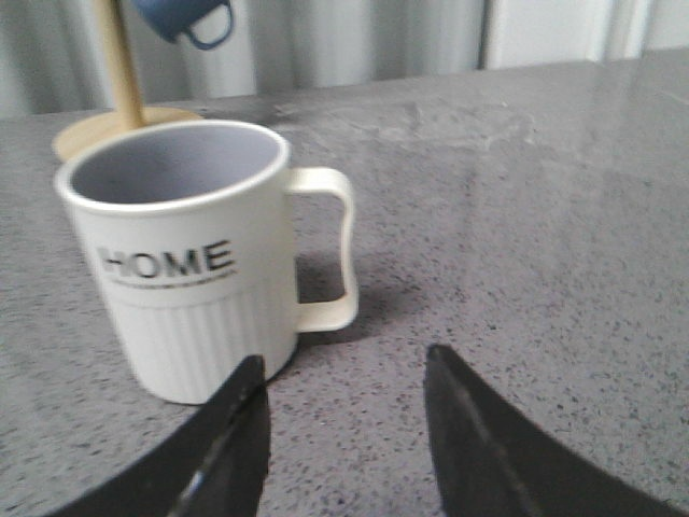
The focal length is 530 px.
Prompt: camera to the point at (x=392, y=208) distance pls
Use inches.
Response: Approximately 13.9 in.

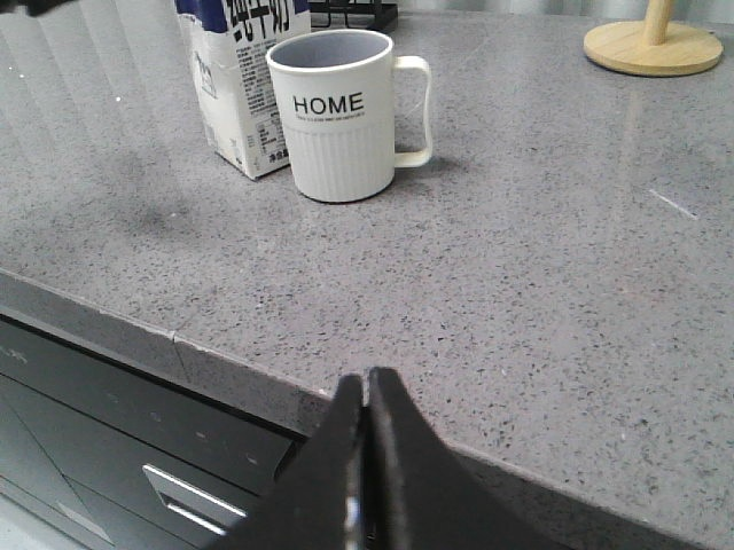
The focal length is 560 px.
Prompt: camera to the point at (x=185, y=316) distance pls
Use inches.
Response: Approximately 12.3 in.

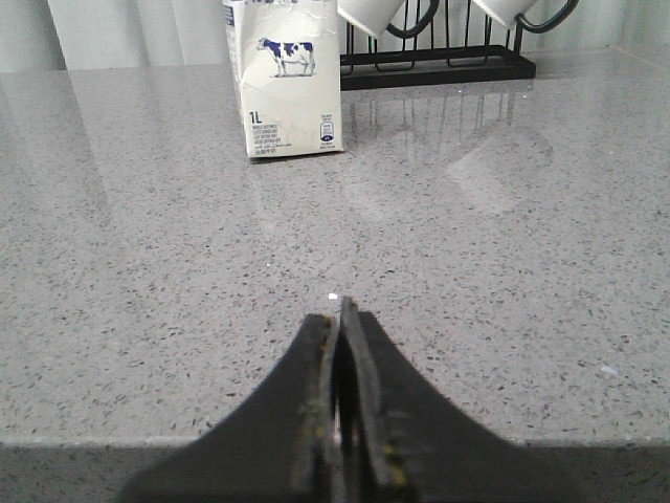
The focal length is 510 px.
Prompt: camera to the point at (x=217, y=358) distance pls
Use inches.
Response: Approximately 8.2 in.

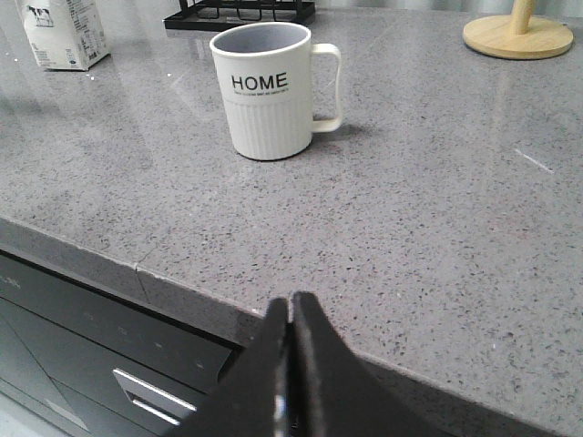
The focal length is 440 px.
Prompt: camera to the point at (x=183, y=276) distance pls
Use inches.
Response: Approximately 11.1 in.

